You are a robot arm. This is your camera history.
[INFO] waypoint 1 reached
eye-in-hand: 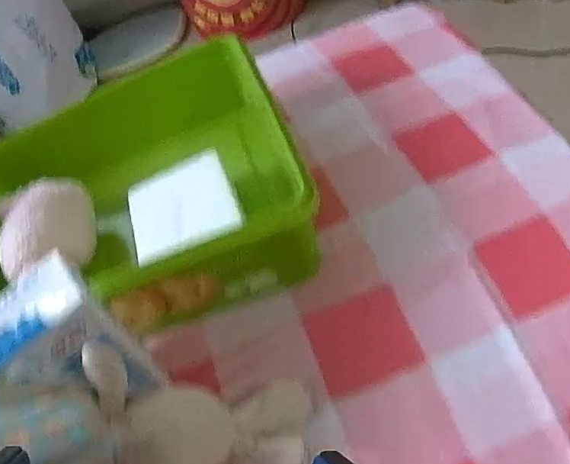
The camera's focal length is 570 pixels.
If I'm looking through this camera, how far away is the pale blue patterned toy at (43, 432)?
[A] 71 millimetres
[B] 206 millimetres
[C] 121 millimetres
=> B
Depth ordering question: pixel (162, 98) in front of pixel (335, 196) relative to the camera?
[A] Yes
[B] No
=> B
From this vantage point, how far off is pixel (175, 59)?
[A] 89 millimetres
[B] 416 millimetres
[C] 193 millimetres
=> B
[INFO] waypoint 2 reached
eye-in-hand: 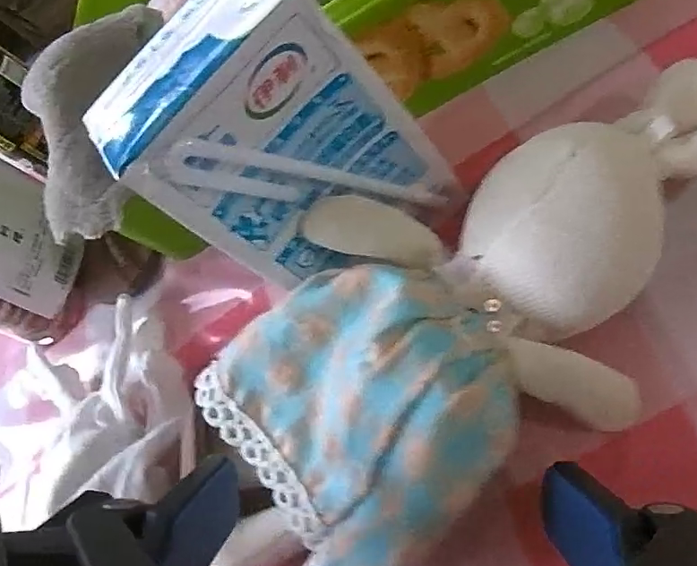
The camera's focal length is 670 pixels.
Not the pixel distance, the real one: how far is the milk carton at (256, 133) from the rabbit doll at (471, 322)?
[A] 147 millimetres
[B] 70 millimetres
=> B
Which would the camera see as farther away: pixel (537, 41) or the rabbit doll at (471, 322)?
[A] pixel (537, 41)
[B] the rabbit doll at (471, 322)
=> A
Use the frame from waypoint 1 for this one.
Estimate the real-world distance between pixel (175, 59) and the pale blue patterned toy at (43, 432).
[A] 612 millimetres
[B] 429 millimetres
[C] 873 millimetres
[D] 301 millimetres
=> D
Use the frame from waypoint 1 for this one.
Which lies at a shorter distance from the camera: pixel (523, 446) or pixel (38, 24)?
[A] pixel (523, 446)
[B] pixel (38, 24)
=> A
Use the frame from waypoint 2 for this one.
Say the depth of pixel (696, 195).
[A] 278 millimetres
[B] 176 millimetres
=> B
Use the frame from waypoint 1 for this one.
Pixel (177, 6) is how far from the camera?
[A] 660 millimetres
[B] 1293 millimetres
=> B
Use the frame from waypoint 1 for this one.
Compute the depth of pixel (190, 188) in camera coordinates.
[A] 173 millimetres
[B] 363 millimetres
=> B
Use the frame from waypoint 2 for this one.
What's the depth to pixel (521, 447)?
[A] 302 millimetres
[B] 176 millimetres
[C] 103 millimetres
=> B
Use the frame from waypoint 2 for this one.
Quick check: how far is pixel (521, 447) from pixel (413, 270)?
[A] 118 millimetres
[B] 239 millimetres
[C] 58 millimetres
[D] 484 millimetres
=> C
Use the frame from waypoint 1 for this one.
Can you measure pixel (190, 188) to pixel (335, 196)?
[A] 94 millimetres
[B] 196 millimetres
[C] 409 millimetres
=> A
